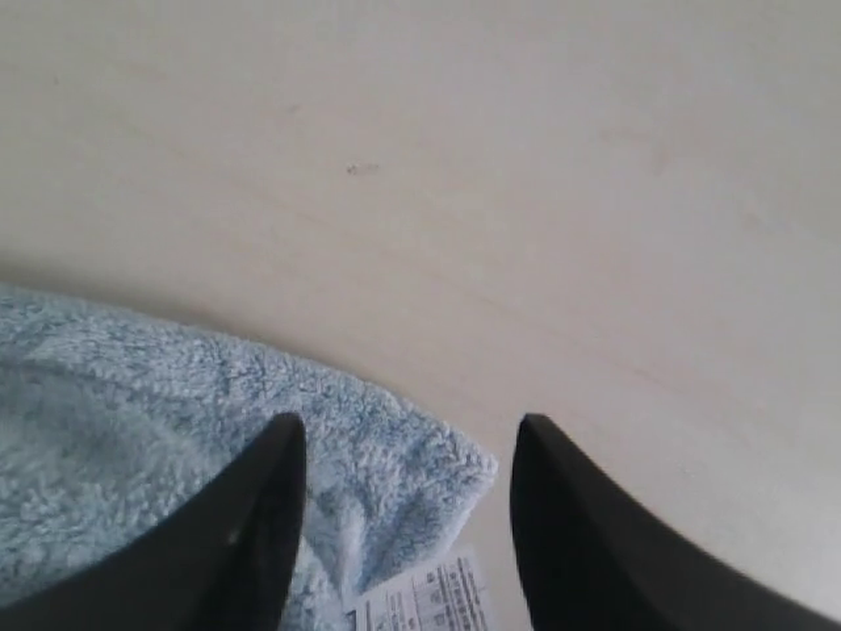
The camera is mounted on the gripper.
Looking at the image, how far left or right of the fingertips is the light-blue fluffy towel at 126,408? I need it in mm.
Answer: Left 76 millimetres
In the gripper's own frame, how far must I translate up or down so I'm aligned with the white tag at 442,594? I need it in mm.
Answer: Down 78 millimetres
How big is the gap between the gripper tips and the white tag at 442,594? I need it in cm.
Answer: 9.1 centimetres
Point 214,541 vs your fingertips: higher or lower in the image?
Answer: Lower
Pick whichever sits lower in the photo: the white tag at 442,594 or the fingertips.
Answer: The white tag at 442,594
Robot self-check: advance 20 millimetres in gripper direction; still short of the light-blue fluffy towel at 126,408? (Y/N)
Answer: Y
